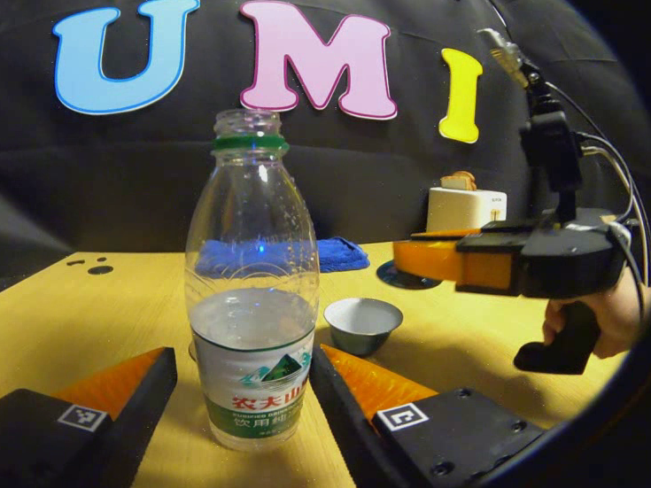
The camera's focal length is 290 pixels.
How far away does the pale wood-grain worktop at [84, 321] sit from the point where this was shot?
about 10.3 inches
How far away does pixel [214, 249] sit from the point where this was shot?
about 4.0 inches
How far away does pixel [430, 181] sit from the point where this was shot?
about 28.0 inches
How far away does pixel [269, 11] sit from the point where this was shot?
about 15.1 inches
